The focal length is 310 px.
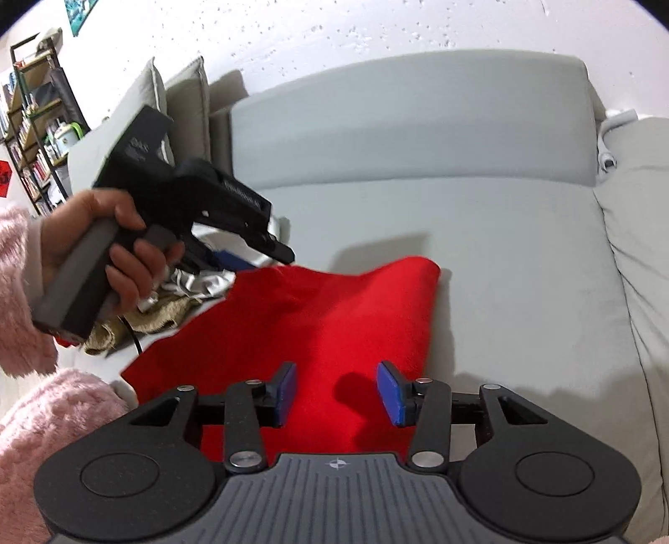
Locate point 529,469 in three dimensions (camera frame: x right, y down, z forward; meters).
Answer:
(0.039, 0.036, 0.048)

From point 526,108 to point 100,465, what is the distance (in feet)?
2.095

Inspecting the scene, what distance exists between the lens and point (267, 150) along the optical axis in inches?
27.68

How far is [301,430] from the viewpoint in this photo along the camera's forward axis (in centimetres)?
17.8

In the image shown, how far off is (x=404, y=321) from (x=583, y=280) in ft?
0.715

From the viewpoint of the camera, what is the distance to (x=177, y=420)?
0.066m

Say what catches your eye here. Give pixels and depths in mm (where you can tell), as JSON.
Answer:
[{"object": "bookshelf", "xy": [33, 125]}, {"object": "light cover", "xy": [635, 251]}, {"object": "grey backrest cushion", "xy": [409, 125], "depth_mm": 524}, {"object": "red garment", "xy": [317, 318], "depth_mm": 258}, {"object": "grey sofa seat", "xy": [501, 259], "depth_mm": 313}]

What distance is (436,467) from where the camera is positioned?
54 mm

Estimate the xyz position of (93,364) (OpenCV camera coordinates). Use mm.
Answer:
(-334, 95, 316)

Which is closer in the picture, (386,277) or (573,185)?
(386,277)

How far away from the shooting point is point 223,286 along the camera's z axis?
36.5 cm

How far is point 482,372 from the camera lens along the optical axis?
8.46 inches

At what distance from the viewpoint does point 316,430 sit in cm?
17.6

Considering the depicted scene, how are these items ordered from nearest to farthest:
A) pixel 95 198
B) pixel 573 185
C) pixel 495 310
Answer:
pixel 95 198
pixel 495 310
pixel 573 185

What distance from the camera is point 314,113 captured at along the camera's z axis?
0.608 metres

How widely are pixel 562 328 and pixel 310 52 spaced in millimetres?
802

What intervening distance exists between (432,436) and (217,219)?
0.711ft

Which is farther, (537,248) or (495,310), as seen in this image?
(537,248)
